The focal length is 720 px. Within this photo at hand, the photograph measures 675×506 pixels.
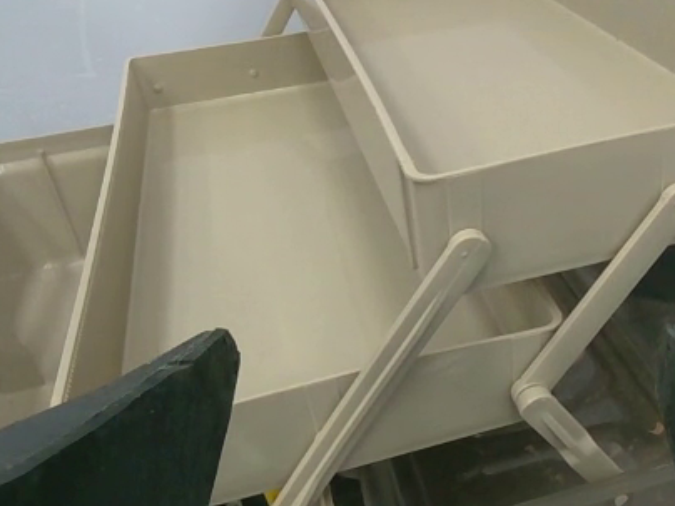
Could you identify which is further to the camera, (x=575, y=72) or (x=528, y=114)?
(x=575, y=72)

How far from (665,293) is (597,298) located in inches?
11.52

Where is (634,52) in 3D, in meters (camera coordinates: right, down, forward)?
(0.156, -0.106, 0.363)

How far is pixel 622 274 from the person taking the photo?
219 mm

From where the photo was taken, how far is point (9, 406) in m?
0.495

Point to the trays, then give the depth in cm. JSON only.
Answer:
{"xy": [498, 75], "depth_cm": 36.7}

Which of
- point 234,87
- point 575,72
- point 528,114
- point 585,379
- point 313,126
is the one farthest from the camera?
point 234,87

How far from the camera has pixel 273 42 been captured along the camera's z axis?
53.7 centimetres

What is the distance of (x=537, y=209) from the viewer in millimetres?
205

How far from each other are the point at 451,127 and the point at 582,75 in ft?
0.268

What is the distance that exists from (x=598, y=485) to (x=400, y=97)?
0.207 m

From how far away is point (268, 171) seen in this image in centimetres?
44.5

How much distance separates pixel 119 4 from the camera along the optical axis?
67.1cm

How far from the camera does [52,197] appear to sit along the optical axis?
1.977ft

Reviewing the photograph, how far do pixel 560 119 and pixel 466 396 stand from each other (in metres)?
0.144

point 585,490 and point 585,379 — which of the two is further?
point 585,379

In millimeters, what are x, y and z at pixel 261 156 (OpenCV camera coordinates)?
(-45, -60, 464)

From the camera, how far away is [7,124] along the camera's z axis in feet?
2.445
